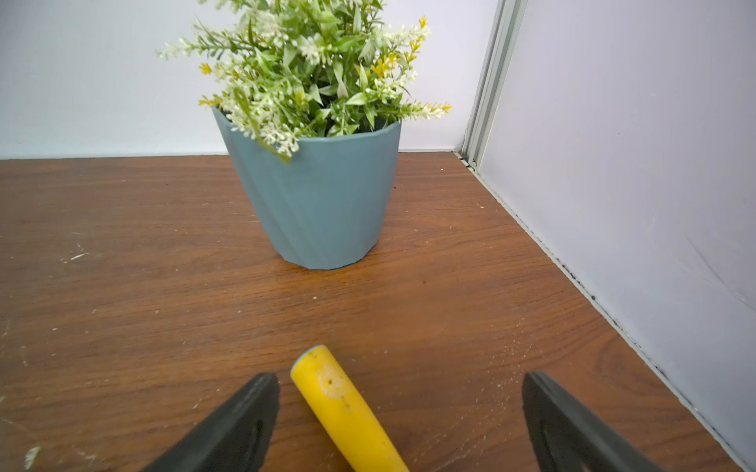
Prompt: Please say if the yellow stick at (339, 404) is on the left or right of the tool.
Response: left

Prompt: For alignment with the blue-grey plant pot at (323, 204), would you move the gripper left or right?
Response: left

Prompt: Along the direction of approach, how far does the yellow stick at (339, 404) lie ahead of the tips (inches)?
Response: 1.1

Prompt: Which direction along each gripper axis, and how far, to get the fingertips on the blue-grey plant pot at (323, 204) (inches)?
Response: left by 1.9; up by 0.9; forward by 4.6

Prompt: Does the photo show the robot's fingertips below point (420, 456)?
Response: no

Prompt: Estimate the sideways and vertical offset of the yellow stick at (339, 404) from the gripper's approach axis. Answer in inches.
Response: left by 1.1; down by 2.1

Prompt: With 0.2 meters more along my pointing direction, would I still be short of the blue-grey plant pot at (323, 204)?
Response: no

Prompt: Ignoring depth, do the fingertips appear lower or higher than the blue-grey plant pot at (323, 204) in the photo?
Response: lower

